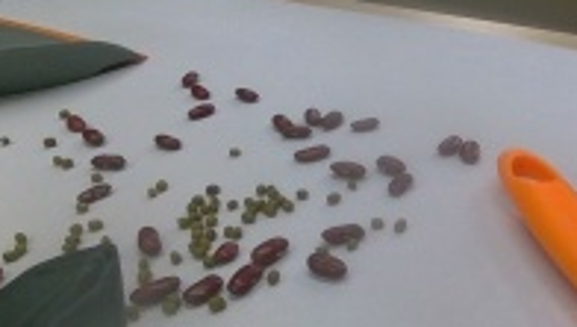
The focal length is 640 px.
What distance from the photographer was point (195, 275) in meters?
0.227

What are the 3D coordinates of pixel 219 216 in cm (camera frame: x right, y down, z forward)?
(-2.7, 2.2, 26.0)

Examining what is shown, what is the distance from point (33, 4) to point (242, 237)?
44.8cm

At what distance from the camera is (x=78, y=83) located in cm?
41.4

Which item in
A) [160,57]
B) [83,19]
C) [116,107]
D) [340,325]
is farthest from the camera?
[83,19]

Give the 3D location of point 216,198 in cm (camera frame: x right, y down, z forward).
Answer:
(-2.9, 1.5, 26.9)

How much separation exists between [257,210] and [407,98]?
0.445 feet

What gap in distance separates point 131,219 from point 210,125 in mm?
92

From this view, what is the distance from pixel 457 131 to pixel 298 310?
0.494 ft

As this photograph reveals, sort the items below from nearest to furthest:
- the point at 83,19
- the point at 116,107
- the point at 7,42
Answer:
the point at 116,107 < the point at 7,42 < the point at 83,19

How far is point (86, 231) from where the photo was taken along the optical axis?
0.260 metres

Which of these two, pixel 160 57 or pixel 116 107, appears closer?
pixel 116 107

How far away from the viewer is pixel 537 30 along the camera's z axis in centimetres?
51.6

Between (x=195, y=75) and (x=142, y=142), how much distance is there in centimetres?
8.4

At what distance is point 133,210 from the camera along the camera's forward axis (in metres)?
0.270

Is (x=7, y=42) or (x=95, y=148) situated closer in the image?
(x=95, y=148)

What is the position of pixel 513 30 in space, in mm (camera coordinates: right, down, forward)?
(185, -108, 517)

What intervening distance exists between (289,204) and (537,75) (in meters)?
0.200

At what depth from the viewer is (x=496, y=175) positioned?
0.896 feet

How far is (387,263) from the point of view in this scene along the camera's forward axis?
0.222 meters

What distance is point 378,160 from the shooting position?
285 millimetres

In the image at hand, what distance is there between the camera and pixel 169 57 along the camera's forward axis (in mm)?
446
